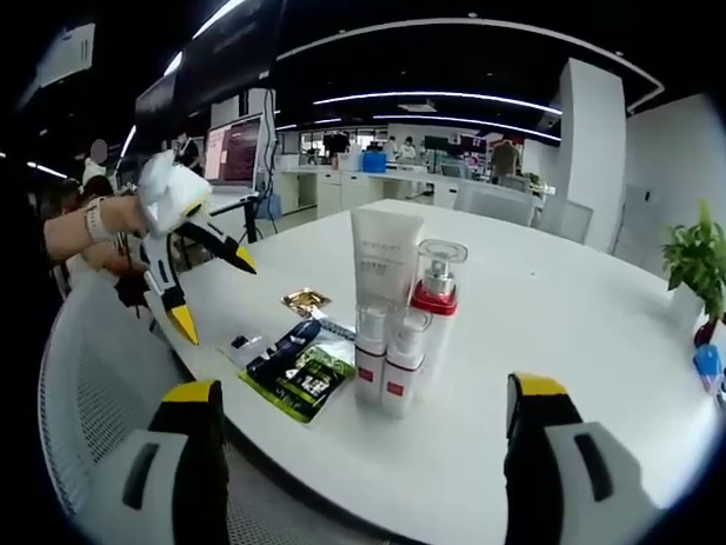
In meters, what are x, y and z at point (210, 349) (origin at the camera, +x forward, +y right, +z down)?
(0.287, -0.214, 0.107)

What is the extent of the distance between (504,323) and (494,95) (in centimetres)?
472.4

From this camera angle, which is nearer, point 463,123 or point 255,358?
point 255,358

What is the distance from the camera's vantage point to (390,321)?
0.18 meters

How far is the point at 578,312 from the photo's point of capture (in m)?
0.36

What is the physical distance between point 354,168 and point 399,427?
9.994 feet

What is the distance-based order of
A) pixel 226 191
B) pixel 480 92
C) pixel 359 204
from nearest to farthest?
pixel 226 191, pixel 359 204, pixel 480 92

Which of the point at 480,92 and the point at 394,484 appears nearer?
the point at 394,484

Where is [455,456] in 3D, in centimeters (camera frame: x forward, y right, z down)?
(17.2, 8.6, 17.1)

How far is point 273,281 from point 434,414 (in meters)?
0.37

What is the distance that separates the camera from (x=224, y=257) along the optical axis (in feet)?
0.99

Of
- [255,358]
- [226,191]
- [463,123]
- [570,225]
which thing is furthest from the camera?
[463,123]

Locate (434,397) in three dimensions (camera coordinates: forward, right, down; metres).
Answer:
(0.240, 0.078, 0.137)

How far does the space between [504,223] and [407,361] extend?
1014mm

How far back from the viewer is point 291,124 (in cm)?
468.6

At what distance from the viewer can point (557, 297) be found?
0.42m

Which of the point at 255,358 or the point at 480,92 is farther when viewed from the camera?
the point at 480,92

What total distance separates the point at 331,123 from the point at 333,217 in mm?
5068

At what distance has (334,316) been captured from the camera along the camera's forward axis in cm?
37.3

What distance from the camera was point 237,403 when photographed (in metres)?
0.22

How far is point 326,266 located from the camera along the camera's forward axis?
1.718ft

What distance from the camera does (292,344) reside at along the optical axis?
308 millimetres

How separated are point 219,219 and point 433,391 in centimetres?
231.2
